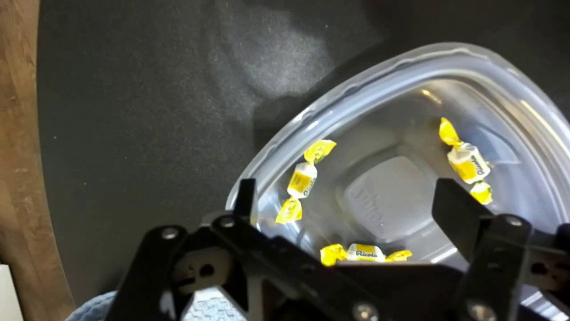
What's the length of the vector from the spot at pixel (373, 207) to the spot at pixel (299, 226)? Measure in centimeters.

5.3

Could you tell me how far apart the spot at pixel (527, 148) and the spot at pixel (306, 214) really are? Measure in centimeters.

13.8

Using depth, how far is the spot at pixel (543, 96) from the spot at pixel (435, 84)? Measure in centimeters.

5.3

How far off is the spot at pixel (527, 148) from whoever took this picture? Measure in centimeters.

18.6

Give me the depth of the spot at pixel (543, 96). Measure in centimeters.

17.3

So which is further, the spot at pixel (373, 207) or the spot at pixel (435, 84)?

spot at pixel (373, 207)

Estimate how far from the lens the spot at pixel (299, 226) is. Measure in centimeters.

23.3

